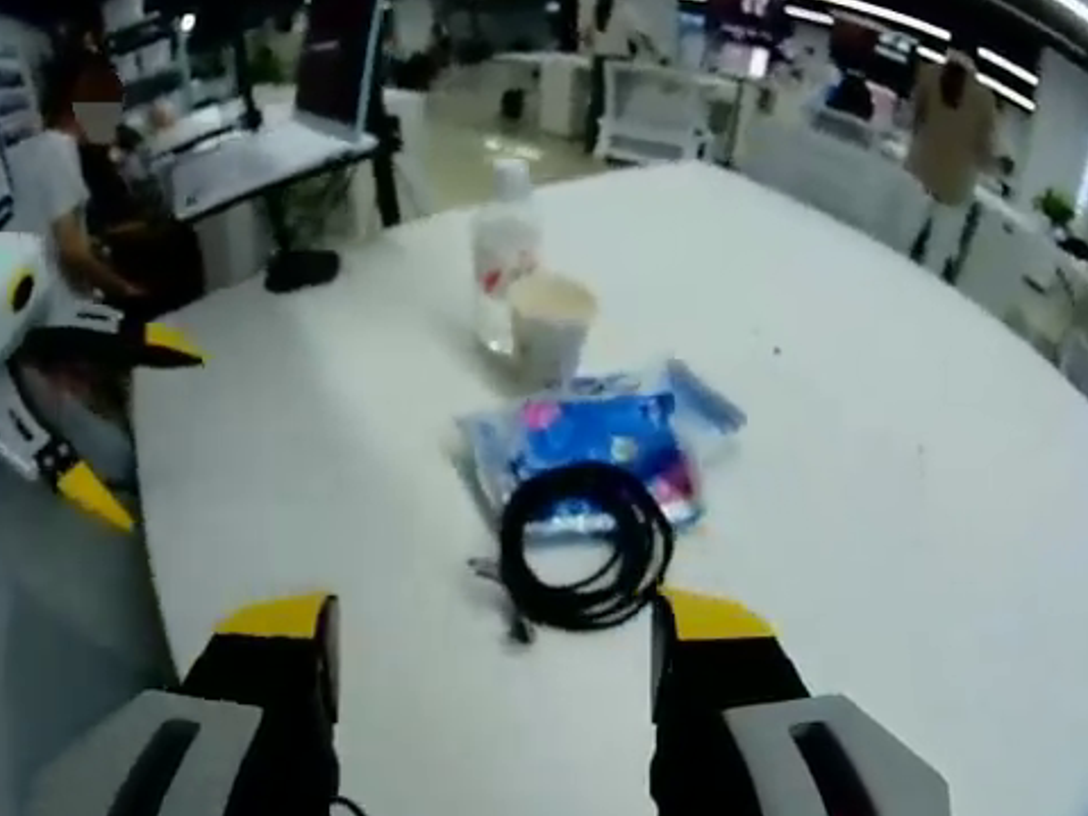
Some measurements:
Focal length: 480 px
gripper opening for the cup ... 5.8 cm
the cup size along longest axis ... 9.4 cm
